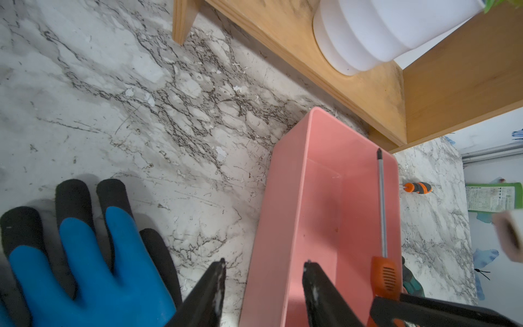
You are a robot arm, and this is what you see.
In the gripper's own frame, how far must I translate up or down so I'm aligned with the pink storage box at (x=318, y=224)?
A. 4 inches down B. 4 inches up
A.
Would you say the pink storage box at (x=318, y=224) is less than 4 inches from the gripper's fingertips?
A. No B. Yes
A.
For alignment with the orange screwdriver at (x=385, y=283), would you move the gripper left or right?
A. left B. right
B.
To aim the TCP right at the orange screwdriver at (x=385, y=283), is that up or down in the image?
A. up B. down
B.
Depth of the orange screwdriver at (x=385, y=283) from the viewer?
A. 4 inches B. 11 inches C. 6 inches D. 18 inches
C.
